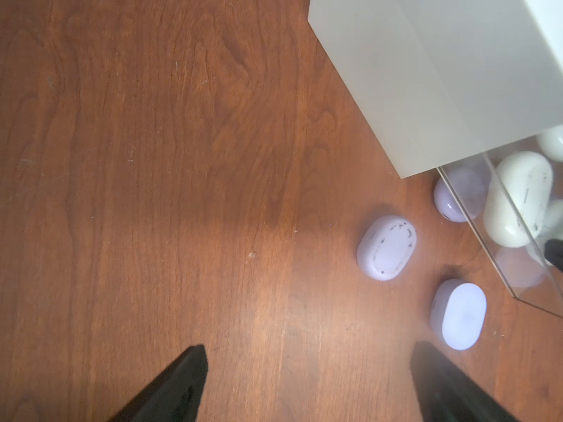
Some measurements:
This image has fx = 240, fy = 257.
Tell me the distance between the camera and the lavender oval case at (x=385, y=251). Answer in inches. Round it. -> 8 inches
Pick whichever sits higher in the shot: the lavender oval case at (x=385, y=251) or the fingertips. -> the lavender oval case at (x=385, y=251)
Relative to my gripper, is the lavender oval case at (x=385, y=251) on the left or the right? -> right
